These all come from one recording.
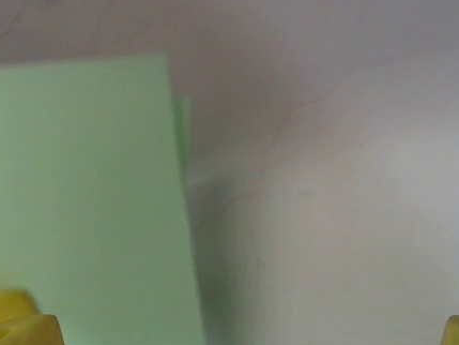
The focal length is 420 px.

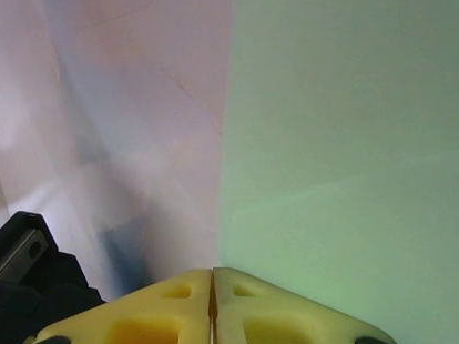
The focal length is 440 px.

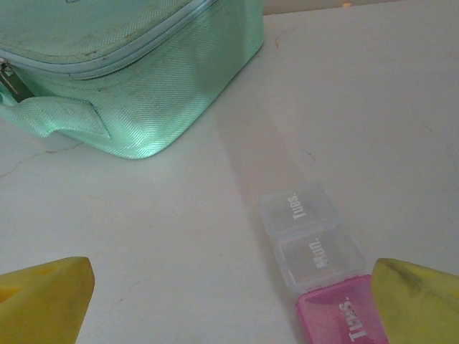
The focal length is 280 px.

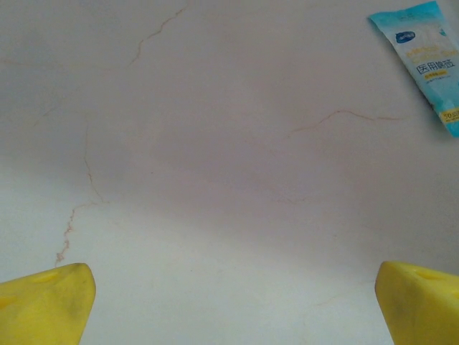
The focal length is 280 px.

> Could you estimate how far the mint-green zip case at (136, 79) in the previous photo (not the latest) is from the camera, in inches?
7.0
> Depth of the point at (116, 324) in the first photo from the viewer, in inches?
6.6
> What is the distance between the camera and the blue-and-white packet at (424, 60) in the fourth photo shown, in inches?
12.3
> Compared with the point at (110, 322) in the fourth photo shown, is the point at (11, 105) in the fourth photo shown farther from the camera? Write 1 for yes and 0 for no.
1
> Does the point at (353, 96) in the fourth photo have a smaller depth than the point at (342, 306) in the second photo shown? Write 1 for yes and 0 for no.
0
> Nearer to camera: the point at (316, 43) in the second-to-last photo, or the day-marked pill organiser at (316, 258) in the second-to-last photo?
day-marked pill organiser at (316, 258) in the second-to-last photo
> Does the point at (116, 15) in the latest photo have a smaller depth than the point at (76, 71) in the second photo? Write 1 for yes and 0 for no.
0
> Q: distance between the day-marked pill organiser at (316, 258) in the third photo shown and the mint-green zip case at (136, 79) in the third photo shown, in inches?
5.9
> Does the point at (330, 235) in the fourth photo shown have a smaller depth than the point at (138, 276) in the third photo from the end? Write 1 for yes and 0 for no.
0
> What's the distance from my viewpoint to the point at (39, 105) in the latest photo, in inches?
10.8
